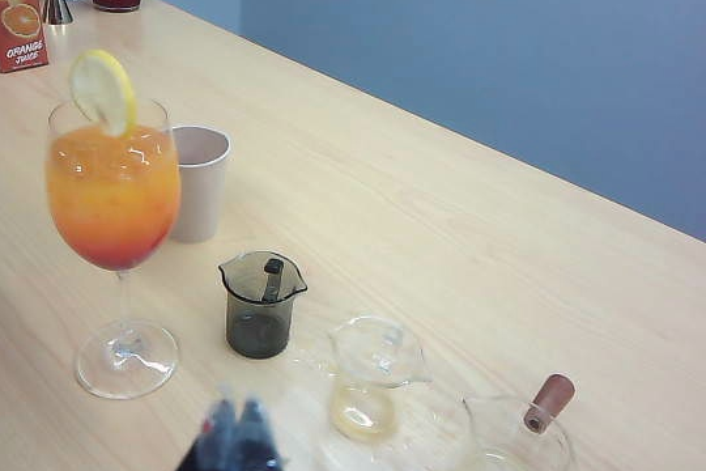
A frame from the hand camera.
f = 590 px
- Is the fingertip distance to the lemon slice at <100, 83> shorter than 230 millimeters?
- No.
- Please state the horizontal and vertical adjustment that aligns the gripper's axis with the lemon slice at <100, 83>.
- Left 113 millimeters and down 55 millimeters.
